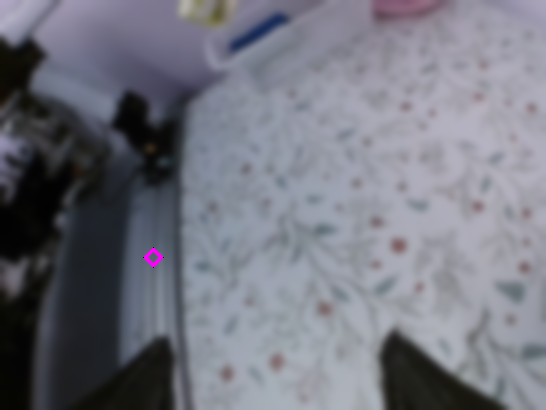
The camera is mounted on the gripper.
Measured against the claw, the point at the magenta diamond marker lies left.
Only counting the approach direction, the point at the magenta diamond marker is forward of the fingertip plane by thirty centimetres.
